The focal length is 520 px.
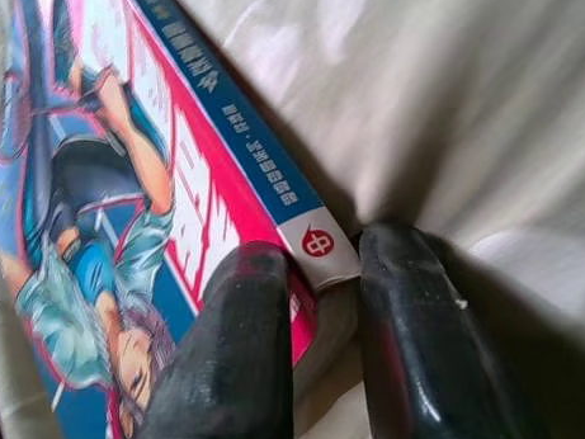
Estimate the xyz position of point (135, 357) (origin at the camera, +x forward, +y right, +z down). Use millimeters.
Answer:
(165, -51, 45)

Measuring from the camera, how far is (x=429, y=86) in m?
0.083

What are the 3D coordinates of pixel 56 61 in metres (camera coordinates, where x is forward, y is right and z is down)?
(0.201, -0.090, -0.060)

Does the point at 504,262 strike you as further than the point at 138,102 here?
No

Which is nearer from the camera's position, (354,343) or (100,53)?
(354,343)

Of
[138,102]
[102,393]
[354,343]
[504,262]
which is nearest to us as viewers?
[504,262]

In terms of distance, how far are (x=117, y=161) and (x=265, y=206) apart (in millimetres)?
83

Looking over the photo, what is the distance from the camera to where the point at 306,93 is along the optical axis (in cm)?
10.9

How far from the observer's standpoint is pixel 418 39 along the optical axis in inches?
3.28

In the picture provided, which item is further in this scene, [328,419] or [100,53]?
[100,53]

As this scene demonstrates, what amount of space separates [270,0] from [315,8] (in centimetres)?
1.5

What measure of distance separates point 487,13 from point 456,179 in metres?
0.026

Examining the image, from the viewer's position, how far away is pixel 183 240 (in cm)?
13.3

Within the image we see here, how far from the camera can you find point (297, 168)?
10.8 cm

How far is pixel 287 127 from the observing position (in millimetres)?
113

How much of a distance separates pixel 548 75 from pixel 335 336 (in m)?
0.058

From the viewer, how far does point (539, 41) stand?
69mm

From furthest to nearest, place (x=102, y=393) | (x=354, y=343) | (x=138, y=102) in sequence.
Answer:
(x=102, y=393) > (x=138, y=102) > (x=354, y=343)

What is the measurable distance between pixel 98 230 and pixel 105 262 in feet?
0.040

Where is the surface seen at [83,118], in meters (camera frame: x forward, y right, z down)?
(0.183, -0.074, -0.035)

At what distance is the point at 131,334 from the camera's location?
0.166 meters

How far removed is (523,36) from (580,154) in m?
0.018

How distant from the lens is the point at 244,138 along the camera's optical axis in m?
0.113
